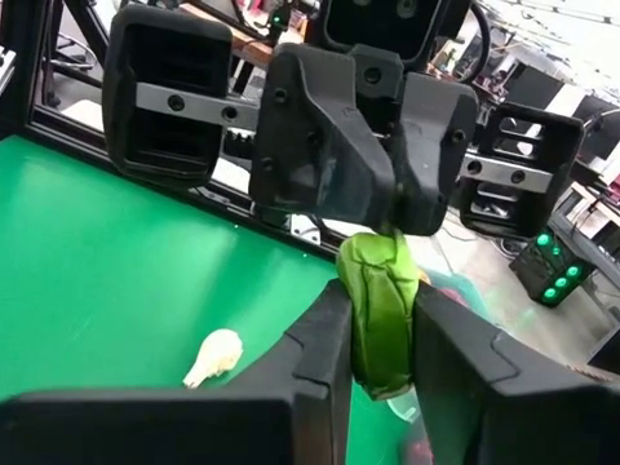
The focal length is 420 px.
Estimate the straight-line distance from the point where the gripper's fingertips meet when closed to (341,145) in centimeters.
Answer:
4.6

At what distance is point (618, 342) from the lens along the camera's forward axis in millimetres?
2725

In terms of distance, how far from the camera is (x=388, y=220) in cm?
10.4

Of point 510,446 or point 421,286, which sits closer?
point 510,446

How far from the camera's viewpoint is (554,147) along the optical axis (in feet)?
0.572

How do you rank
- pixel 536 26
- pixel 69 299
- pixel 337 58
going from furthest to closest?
pixel 536 26 > pixel 69 299 > pixel 337 58

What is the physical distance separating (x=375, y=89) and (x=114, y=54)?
98 millimetres

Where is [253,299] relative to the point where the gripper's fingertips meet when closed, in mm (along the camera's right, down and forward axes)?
(-86, 66, 426)

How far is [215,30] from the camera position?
151mm

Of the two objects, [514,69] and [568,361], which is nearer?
[568,361]

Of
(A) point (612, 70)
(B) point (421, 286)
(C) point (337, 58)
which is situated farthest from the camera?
(A) point (612, 70)

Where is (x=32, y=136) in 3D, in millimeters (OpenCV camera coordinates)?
(-378, -132, 587)

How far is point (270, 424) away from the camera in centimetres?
3.5

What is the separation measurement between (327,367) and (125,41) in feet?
0.460

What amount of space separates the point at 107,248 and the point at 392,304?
0.472 metres

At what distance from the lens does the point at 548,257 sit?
10.827ft

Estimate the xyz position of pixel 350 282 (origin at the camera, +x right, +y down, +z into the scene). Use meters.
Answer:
(0.009, 0.011, 0.096)

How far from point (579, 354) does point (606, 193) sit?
140.8 centimetres

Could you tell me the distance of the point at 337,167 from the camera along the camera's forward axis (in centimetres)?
12.5

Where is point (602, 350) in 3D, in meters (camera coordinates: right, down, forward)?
(2.021, 0.816, 2.768)

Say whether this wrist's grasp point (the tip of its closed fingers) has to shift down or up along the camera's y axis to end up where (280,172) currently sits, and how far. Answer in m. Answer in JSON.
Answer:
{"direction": "up", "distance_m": 0.041}

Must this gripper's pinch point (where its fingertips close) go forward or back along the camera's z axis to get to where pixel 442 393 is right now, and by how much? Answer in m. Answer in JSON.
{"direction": "back", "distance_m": 0.033}

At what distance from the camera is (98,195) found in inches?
22.09

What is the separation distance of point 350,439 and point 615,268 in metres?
3.370

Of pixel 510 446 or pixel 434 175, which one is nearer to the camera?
pixel 510 446

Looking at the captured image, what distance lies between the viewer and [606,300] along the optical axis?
328.0 cm

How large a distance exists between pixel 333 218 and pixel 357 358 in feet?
0.150
